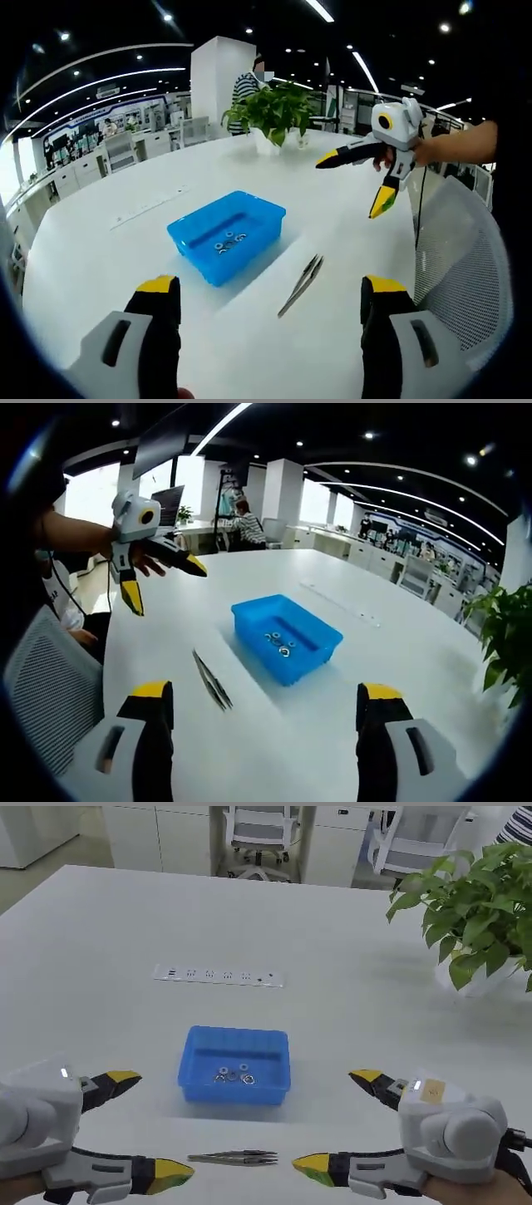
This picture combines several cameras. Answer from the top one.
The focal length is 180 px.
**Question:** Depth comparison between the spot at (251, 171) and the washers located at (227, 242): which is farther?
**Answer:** the spot at (251, 171)

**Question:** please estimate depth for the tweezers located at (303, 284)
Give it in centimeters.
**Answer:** around 22.3cm

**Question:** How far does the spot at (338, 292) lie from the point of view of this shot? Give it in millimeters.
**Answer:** around 205mm

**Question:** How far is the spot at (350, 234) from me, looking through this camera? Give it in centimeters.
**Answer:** around 31.3cm

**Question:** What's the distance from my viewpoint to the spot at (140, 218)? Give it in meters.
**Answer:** around 0.341m

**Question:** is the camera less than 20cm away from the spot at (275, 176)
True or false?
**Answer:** false

